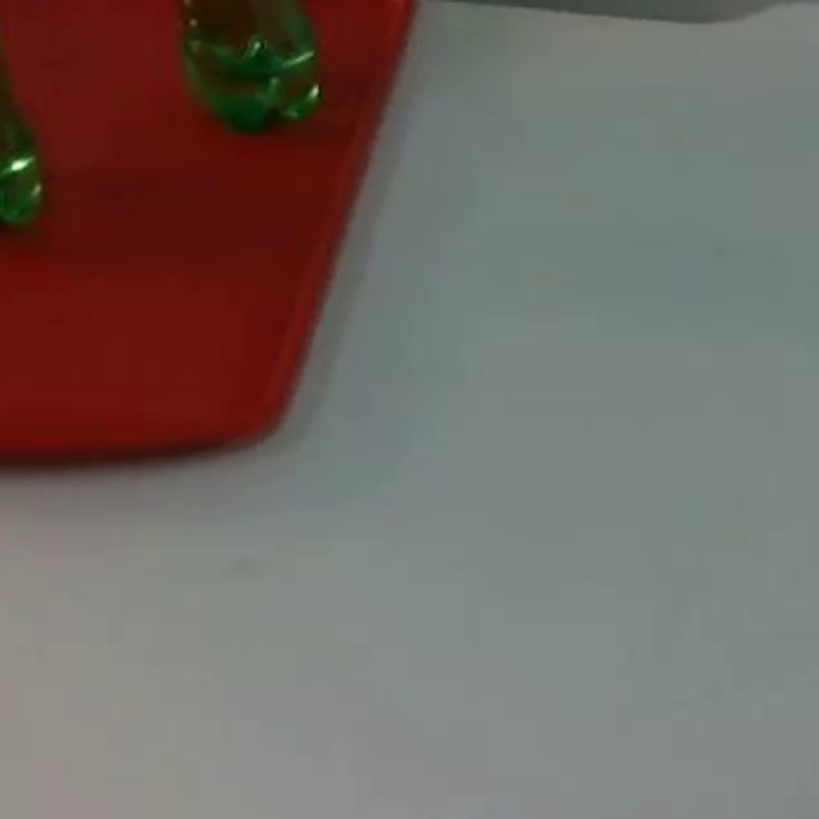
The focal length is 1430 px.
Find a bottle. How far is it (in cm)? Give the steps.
Location: (249, 38)
Opposite edges: (182, 33), (303, 13)
Span in the image = sqrt((303 - 182)^2 + (33 - 13)^2) = 123 px
Physical span: about 5.3 cm
Distance from the camera = focal length * physical span / span in the image = 1430 * 5.3 / 123 = 61.6 cm
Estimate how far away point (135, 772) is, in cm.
44.1
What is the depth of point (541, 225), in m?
0.613
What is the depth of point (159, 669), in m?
0.466
